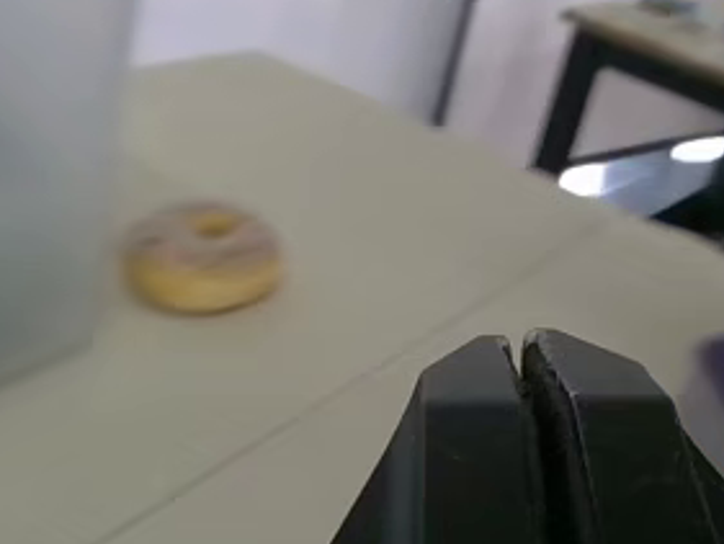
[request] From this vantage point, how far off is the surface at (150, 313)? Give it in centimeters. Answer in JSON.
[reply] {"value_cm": 52.4}
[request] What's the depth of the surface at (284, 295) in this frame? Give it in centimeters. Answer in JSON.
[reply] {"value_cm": 56.5}
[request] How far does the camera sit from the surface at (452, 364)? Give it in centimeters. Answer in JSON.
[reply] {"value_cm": 8.3}
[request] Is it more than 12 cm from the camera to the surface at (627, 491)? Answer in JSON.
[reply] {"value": false}
